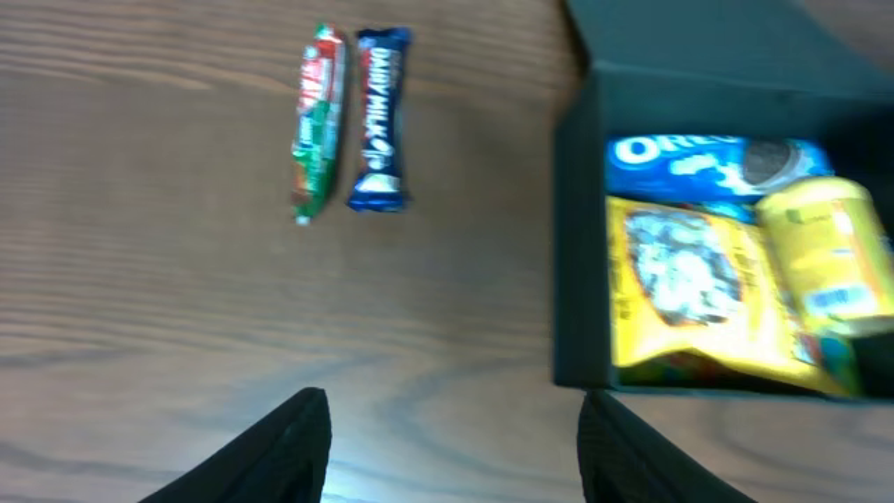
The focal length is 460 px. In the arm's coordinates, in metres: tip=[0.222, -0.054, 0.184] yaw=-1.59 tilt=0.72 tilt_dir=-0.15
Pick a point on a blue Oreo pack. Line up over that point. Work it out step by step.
Blue Oreo pack: pixel (665, 168)
Spot straight below the gripper: (413, 387)
Offset right in the picture ≈ 0.157 m
Offset up in the picture ≈ 0.137 m
Picture right, in the arm's axes = (cos(yaw), sin(yaw)) = (cos(-1.59), sin(-1.59)) = (-0.019, -1.000)
Picture up, in the arm's axes = (-sin(yaw), cos(yaw)) = (1.000, -0.019)
Move = offset right · picture right + offset up · picture up = 0.157 · (-0.019, -1.000) + 0.137 · (1.000, -0.019) = (0.134, -0.160) m
Target = tip + move = (0.222, -0.054) + (0.134, -0.160) = (0.356, -0.214) m
Distance to move = √(0.134² + (-0.160)²) = 0.209 m
Already lined up (within 0.02 m)? 0.209 ≥ 0.02, so no
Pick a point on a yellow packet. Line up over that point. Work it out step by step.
Yellow packet: pixel (696, 295)
Spot straight below the gripper: (413, 387)
Offset right in the picture ≈ 0.155 m
Offset up in the picture ≈ 0.051 m
Picture right, in the arm's axes = (cos(yaw), sin(yaw)) = (cos(-1.59), sin(-1.59)) = (-0.019, -1.000)
Picture up, in the arm's axes = (-sin(yaw), cos(yaw)) = (1.000, -0.019)
Move = offset right · picture right + offset up · picture up = 0.155 · (-0.019, -1.000) + 0.051 · (1.000, -0.019) = (0.048, -0.156) m
Target = tip + move = (0.222, -0.054) + (0.048, -0.156) = (0.270, -0.210) m
Distance to move = √(0.048² + (-0.156)²) = 0.163 m
Already lined up (within 0.02 m)? 0.163 ≥ 0.02, so no
